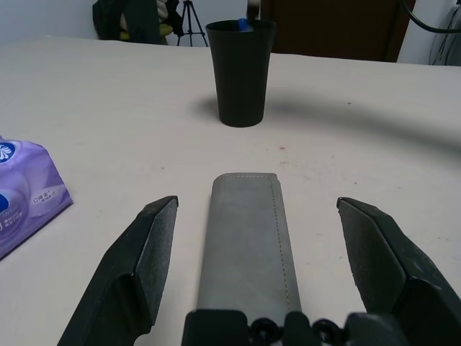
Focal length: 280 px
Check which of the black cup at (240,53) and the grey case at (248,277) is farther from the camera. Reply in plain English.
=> Looking at the black cup at (240,53) and the grey case at (248,277), the one further back is the black cup.
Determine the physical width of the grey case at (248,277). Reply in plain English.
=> The real width of the grey case at (248,277) is roughly 5.5 centimetres.
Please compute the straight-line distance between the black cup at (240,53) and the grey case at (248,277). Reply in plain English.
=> Going straight from the black cup at (240,53) to the grey case at (248,277) covers 23.6 centimetres.
